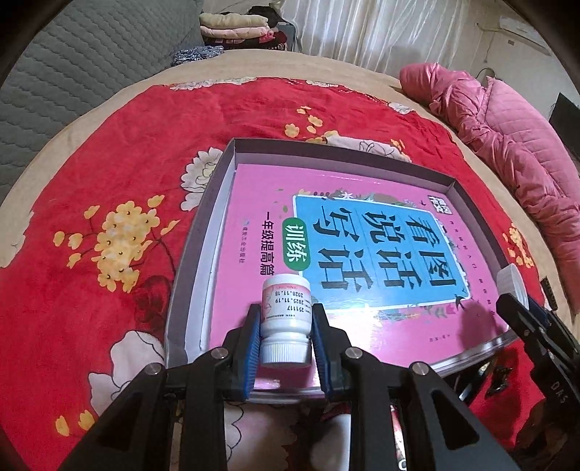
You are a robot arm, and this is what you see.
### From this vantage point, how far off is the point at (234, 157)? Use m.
~0.213m.

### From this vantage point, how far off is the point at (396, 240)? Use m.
~0.184m.

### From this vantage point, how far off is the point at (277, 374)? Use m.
~0.113m.

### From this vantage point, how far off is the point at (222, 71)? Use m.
~0.501m.

